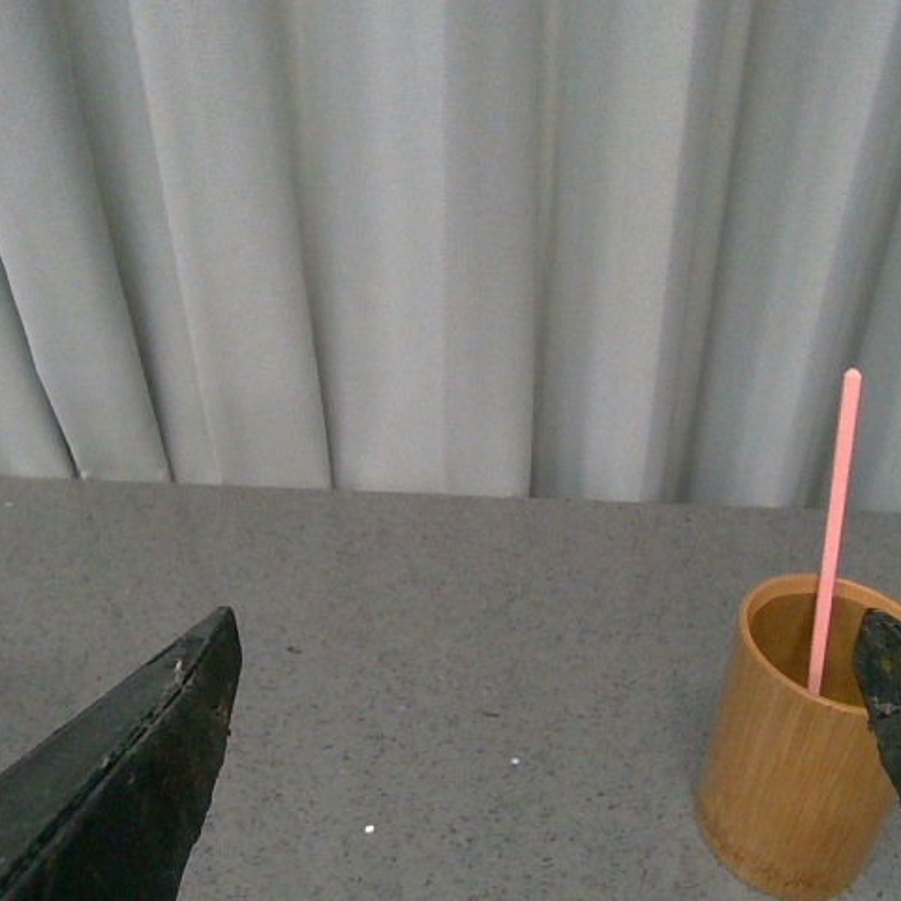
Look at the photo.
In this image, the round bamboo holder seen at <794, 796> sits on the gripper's right.
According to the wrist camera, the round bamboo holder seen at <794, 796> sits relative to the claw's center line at 20.9cm down.
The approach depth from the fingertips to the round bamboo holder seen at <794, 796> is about 12.3cm.
